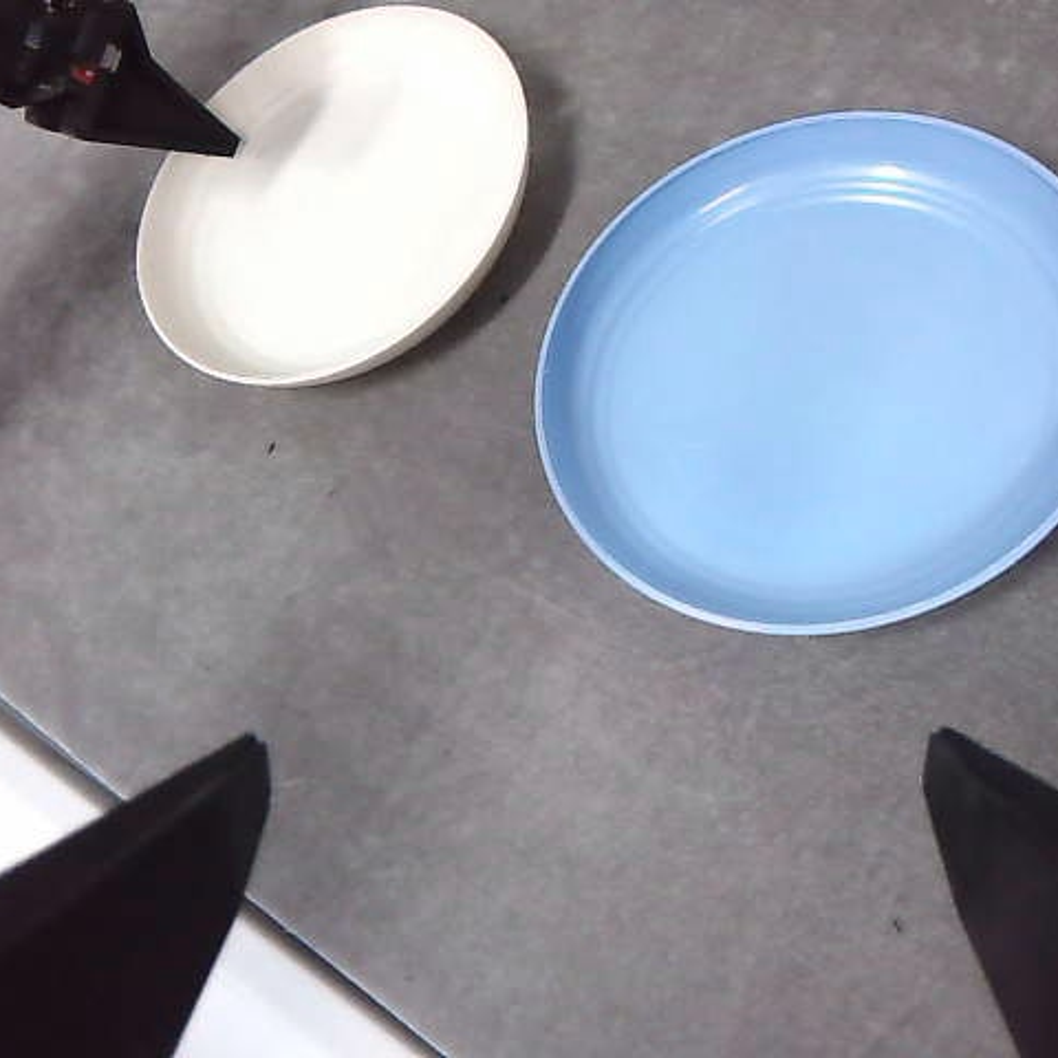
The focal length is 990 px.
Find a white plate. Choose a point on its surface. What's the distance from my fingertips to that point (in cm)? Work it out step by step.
Where the fingertips would meet: pixel (605, 764), depth ≈ 12.3 cm
White plate: pixel (327, 188), depth ≈ 47.3 cm
Ahead = object depth - fingertip depth = 47.3 - 12.3 = 35.0 cm
Right of the fingertips ≈ -12.9 cm
Down from the fingertips ≈ -19.0 cm
Total distance = √(ahead² + right² + down²) = √(35.0² + (-12.9)² + (-19.0)²) = 41.9 cm
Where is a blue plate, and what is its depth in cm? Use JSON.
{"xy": [836, 364], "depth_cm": 35.9}
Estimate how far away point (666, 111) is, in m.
0.432
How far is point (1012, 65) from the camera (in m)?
0.383
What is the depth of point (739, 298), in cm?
38.1
